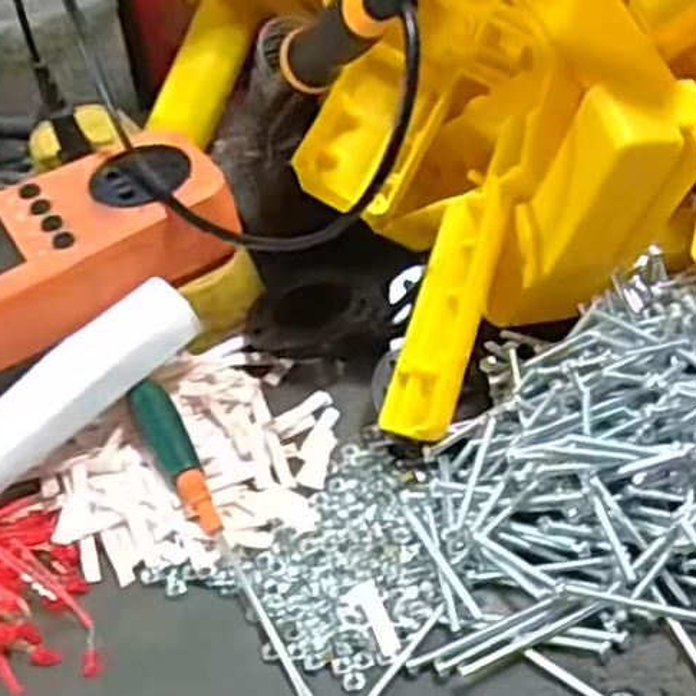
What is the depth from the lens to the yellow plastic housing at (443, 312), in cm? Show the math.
Opposite edges: (491, 184), (410, 439)
True size across the view ≈ 10.2 cm
Apparent size = √((491 - 410)² + (439 - 184)²) = 268 px
Focal length ≈ 930 px
Distance from the camera = focal length · true size / apparent size = 930 · 10.2 / 268 = 35.4 cm
